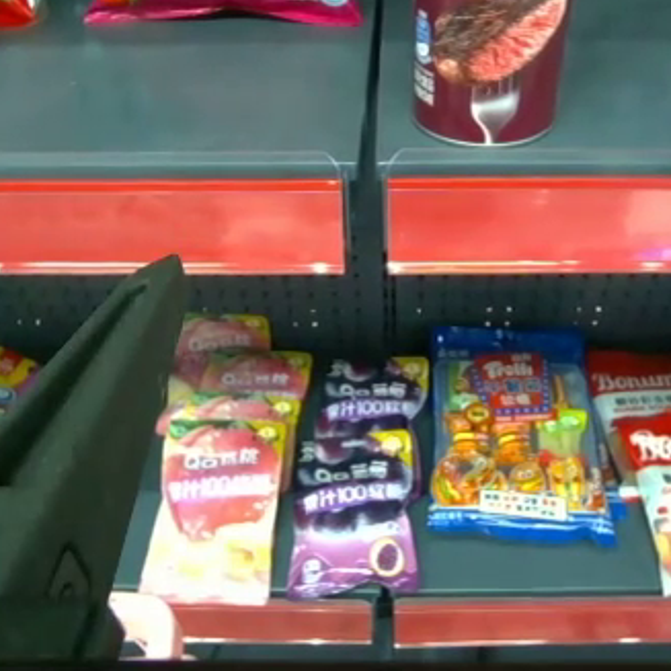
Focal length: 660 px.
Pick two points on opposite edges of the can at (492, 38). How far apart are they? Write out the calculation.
Actual size ≈ 6.0 cm
Edge pixels: (416, 37), (565, 39)
Size in pixels = √((565 − 416)² + (39 − 37)²) = 149 px
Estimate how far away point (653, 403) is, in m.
0.669
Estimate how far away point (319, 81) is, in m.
0.337
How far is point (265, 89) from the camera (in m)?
0.329
